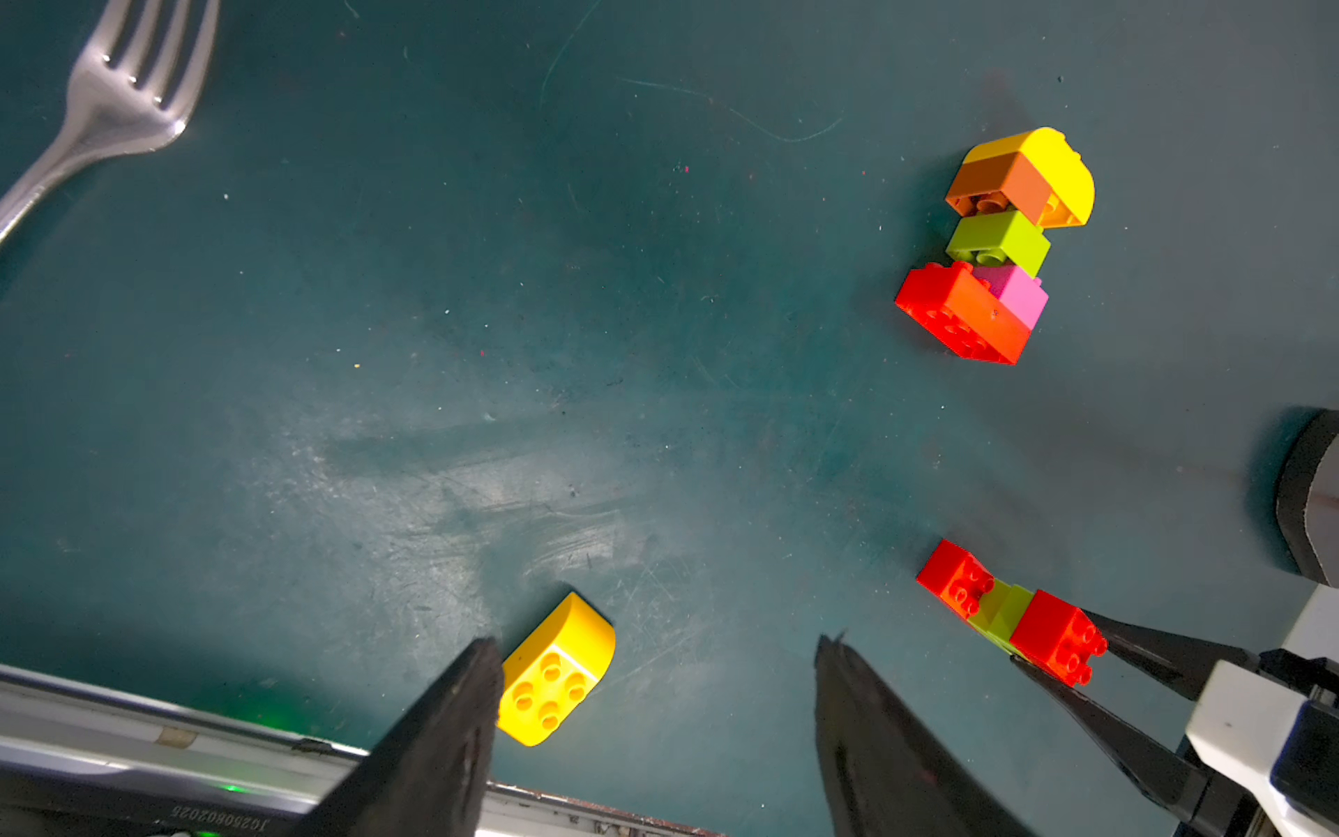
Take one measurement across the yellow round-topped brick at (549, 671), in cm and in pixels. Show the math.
Physical span ≈ 3.6 cm
Edges: (521, 644), (581, 701)
Apparent span = √((581 − 521)² + (701 − 644)²) = 83 px
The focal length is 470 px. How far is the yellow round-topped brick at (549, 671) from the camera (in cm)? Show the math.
Distance from the camera = focal length × physical span ÷ apparent span = 470 × 3.6 ÷ 83 = 20.4 cm
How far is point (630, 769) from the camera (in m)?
0.252
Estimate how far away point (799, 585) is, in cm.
26.6
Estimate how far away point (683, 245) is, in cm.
20.9
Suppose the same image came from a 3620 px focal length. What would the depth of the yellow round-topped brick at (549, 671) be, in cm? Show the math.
Distance from the camera = focal length × physical span ÷ apparent span = 3620 × 3.6 ÷ 83 = 157.0 cm
